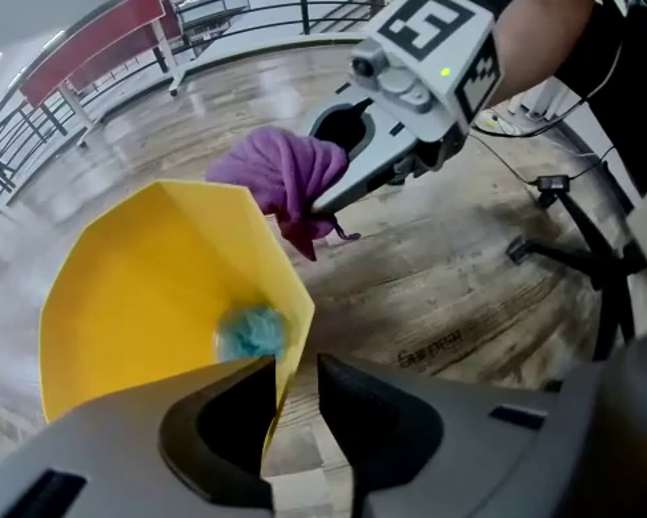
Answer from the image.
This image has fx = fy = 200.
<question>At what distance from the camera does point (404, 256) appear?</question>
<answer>426 mm</answer>
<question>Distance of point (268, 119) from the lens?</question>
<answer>679 mm</answer>
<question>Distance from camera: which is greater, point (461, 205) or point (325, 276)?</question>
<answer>point (461, 205)</answer>
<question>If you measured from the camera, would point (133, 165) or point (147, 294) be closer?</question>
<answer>point (147, 294)</answer>
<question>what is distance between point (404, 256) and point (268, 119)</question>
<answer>714 mm</answer>
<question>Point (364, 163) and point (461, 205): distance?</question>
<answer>500 mm</answer>
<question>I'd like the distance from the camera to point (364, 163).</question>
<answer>140 mm</answer>
